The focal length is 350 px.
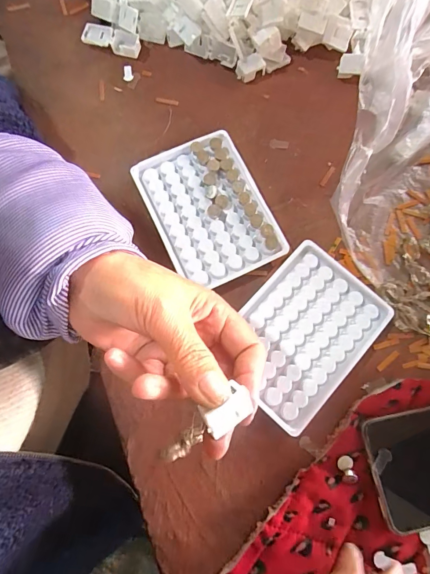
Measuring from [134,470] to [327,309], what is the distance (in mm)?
197

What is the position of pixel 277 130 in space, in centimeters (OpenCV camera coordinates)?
(6.1, -15.1, 33.7)

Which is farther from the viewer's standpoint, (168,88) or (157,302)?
(168,88)

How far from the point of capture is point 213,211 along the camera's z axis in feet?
0.997

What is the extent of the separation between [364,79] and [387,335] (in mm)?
216

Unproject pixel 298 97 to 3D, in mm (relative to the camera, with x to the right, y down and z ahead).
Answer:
(83, -188, 347)

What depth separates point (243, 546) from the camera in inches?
9.86

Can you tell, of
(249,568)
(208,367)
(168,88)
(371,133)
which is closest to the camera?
(208,367)

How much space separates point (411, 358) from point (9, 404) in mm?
322

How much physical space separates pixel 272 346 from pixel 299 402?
46 millimetres

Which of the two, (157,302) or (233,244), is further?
(233,244)

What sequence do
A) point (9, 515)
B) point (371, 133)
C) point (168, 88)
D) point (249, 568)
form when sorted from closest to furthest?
1. point (9, 515)
2. point (249, 568)
3. point (371, 133)
4. point (168, 88)

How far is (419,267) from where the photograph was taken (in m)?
0.291

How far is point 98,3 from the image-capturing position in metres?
0.357

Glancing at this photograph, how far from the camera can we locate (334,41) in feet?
1.126

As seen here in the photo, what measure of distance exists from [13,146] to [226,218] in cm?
16.6

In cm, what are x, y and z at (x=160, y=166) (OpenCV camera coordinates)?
(-4.9, -10.8, 31.7)

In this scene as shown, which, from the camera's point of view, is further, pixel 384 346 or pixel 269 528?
pixel 384 346

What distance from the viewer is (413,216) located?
0.314 metres

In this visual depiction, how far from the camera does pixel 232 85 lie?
350 millimetres

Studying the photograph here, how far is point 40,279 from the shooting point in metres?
0.212

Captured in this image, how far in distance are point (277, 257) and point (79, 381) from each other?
0.942ft

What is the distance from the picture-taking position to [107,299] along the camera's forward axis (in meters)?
0.208
